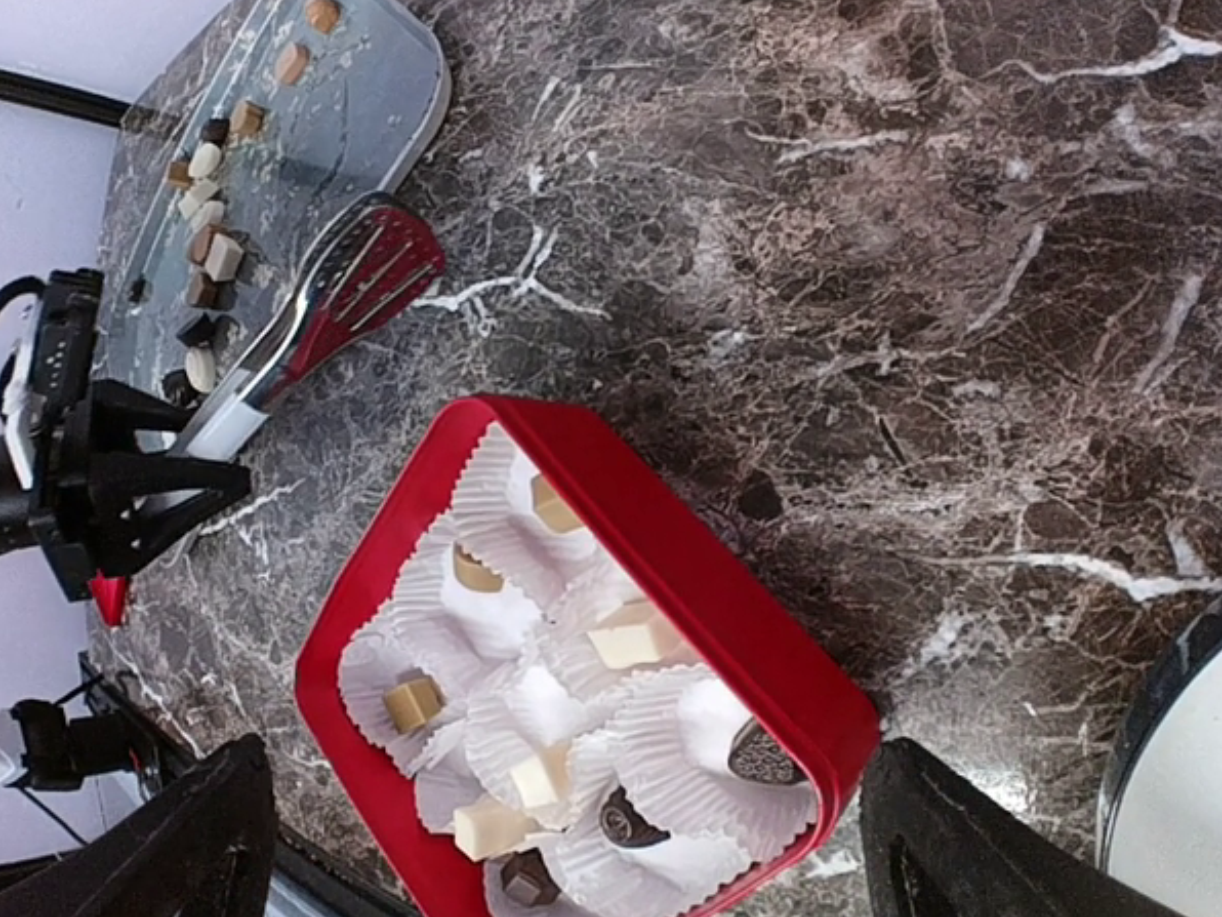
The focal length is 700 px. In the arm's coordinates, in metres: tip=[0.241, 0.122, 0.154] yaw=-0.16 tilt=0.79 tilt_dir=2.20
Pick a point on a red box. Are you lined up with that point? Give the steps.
Red box: at (804, 700)
Spot straight below the gripper: (833, 619)
Gap right in the image ≈ 0.002 m
Gap up in the image ≈ -0.017 m
Image right, in the arm's axes = (cos(yaw), sin(yaw)) = (cos(-0.16), sin(-0.16)) = (0.987, -0.159)
Image up, in the arm's axes = (-sin(yaw), cos(yaw)) = (0.159, 0.987)
Move = gap right * image right + gap up * image up = 0.002 * (0.987, -0.159) + (-0.017) * (0.159, 0.987) = (-0.001, -0.017) m
Target = tip + move = (0.241, 0.122) + (-0.001, -0.017) = (0.240, 0.105) m
Distance to move = sqrt((-0.001)^2 + (-0.017)^2) = 0.017 m
Lined up (within 0.02 m)? 0.017 < 0.02, so yes
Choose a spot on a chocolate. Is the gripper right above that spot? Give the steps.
Chocolate: at (622, 823)
Spot straight below the gripper: (833, 619)
Gap right in the image ≈ -0.070 m
Gap up in the image ≈ -0.081 m
Image right, in the arm's axes = (cos(yaw), sin(yaw)) = (cos(-0.16), sin(-0.16)) = (0.987, -0.159)
Image up, in the arm's axes = (-sin(yaw), cos(yaw)) = (0.159, 0.987)
Move = gap right * image right + gap up * image up = -0.070 * (0.987, -0.159) + (-0.081) * (0.159, 0.987) = (-0.082, -0.069) m
Target = tip + move = (0.241, 0.122) + (-0.082, -0.069) = (0.159, 0.053) m
Distance to move = sqrt((-0.082)^2 + (-0.069)^2) = 0.107 m
Lined up (within 0.02 m)? 0.107 >= 0.02, so no
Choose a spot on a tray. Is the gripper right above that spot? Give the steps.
Tray: at (349, 130)
Spot straight below the gripper: (833, 619)
Gap right in the image ≈ -0.260 m
Gap up in the image ≈ 0.254 m
Image right, in the arm's axes = (cos(yaw), sin(yaw)) = (cos(-0.16), sin(-0.16)) = (0.987, -0.159)
Image up, in the arm's axes = (-sin(yaw), cos(yaw)) = (0.159, 0.987)
Move = gap right * image right + gap up * image up = -0.260 * (0.987, -0.159) + 0.254 * (0.159, 0.987) = (-0.216, 0.292) m
Target = tip + move = (0.241, 0.122) + (-0.216, 0.292) = (0.025, 0.414) m
Distance to move = sqrt((-0.216)^2 + 0.292^2) = 0.363 m
Lined up (within 0.02 m)? 0.363 >= 0.02, so no
